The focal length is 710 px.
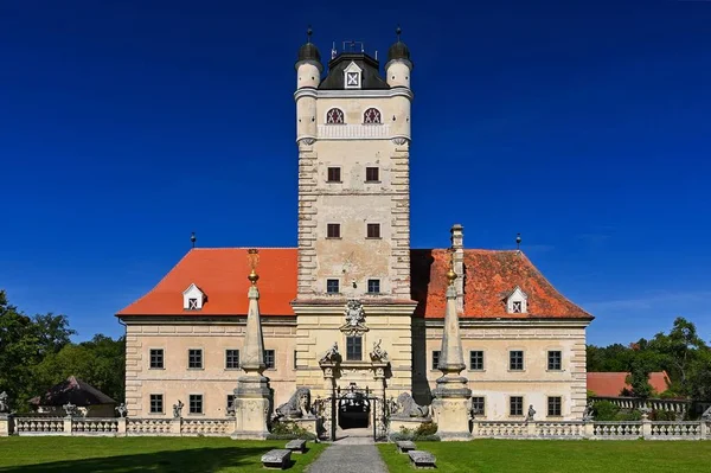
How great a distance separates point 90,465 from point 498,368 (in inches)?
953

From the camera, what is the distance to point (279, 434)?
26406 mm

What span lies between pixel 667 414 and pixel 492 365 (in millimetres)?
9442

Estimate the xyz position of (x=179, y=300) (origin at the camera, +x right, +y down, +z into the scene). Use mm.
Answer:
(-9484, 3449, 38375)

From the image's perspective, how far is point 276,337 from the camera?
37500 mm

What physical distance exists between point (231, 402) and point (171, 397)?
3.24 meters

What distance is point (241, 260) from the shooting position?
4109 cm

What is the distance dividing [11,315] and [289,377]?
13.8 meters

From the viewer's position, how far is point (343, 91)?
3638 cm

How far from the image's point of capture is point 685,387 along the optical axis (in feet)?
138

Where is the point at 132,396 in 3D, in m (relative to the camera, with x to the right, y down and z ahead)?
(-11.63, 8.33, 37.06)

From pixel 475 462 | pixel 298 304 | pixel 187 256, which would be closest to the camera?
pixel 475 462

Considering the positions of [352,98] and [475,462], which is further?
[352,98]

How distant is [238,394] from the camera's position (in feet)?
87.0

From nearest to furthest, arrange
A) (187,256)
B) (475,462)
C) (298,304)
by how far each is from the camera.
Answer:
(475,462), (298,304), (187,256)

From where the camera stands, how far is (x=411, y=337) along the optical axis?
36.3 metres

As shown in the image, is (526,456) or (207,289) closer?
(526,456)

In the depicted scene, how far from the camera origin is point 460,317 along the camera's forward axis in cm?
3712

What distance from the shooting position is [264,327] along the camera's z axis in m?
37.5

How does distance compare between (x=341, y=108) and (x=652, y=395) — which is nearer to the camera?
(x=341, y=108)

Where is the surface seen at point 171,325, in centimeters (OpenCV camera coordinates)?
(-973, 469, 3759)

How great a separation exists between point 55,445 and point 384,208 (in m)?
18.7

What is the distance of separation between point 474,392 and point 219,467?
21.9 metres
